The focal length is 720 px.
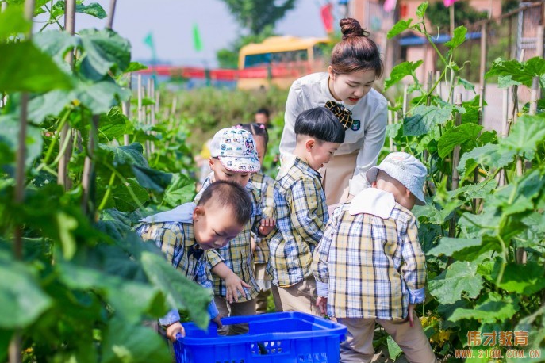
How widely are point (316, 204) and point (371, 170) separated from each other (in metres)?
0.36

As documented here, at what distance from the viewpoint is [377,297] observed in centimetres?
278

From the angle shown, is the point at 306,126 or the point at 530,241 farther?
the point at 306,126

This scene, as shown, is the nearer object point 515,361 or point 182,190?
point 515,361

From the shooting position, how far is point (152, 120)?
6.58m

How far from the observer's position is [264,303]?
4558mm

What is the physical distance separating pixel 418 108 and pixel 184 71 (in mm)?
24308

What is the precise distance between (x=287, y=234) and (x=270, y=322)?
2.15ft

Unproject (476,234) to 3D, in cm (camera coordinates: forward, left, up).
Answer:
(257, -72, -19)

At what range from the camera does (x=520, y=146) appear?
2.18 m

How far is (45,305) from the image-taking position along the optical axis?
1240 mm

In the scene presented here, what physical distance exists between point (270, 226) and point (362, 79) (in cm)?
83

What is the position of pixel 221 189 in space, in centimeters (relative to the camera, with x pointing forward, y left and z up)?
(275, 19, -3)

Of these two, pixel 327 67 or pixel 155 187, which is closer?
pixel 155 187

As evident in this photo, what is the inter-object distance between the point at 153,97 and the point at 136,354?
18.9ft

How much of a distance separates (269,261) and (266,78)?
2121cm

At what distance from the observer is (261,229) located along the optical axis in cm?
339

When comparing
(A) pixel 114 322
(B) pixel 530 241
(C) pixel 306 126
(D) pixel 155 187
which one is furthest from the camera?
(C) pixel 306 126

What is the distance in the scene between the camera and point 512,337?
2.46 m

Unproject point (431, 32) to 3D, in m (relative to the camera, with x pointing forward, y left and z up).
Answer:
(21.59, -4.73, 4.43)

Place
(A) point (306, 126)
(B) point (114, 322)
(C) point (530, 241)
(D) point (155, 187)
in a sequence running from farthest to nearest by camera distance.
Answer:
(A) point (306, 126) → (C) point (530, 241) → (D) point (155, 187) → (B) point (114, 322)

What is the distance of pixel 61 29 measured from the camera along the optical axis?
2.72 m

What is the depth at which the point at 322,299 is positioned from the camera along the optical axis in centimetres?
304
